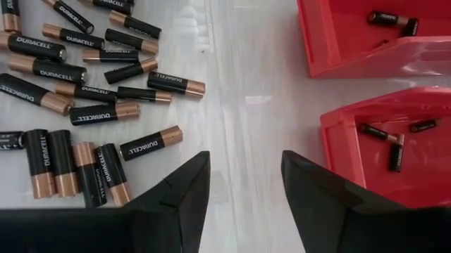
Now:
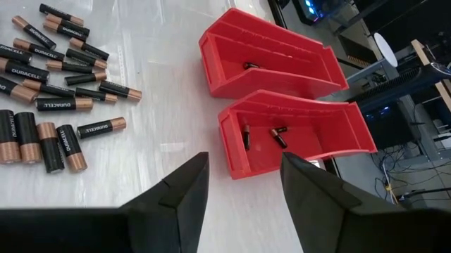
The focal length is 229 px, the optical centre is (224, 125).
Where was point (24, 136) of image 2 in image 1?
[58, 164]
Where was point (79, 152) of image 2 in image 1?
[123, 181]
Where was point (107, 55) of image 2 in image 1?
[158, 30]
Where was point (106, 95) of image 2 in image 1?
[157, 94]
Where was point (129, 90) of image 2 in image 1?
[187, 83]
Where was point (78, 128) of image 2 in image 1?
[121, 147]
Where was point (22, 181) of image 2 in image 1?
hidden
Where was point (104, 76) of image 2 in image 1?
[154, 66]
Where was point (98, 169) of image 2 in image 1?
hidden
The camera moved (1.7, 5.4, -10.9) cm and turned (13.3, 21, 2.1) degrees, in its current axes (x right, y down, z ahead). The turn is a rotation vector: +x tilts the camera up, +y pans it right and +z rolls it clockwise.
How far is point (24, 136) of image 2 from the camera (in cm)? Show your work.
Match in image 1: (58, 164)
Lens distortion: small
Corrected for the turn = (58, 164) rotated by (-13.3, -21, -2.1) degrees = (-157, 272)
Shift in x = -157 - 24 = -181 px
Pixels from centre = -157 - 224 = -381 px
Depth = (focal length * move right - pixels from centre * move ahead) / shift = (229 * 1.7 - (-381) * (-10.9)) / (-181) = (389.3 - 4152.9) / (-181) = -3763.6 / (-181) = 20.8 cm
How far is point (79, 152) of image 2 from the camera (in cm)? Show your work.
Match in image 1: (123, 181)
Lens distortion: small
Corrected for the turn = (123, 181) rotated by (-13.3, -21, -2.1) degrees = (-21, 279)
Shift in y = 279 - 152 = 127 px
Pixels from centre = 279 - 125 = 154 px
Depth = (focal length * move down - pixels from centre * move ahead) / shift = (229 * 5.4 - 154 * (-10.9)) / 127 = (1236.6 - (-1678.6)) / 127 = 2915.2 / 127 = 23.0 cm
